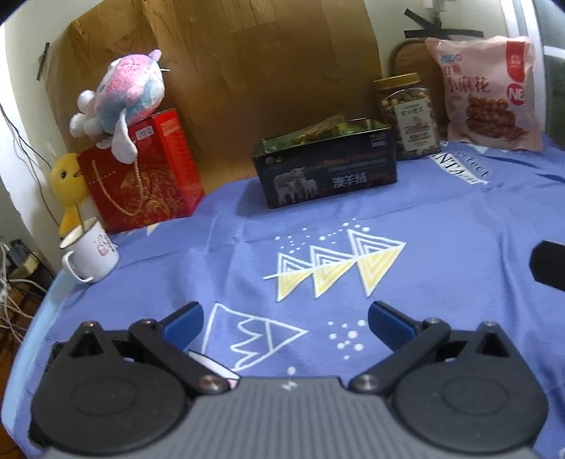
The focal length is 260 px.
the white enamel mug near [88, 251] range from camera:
32.7 centimetres.
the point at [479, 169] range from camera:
31.9 centimetres.
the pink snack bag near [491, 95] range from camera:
31.2 centimetres.
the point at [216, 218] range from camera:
38.9 centimetres.
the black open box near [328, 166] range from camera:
35.3 centimetres.
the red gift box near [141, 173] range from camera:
40.1 centimetres.
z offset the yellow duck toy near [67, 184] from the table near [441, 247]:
14.8 centimetres.
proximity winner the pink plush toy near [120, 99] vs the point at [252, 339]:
The point at [252, 339].
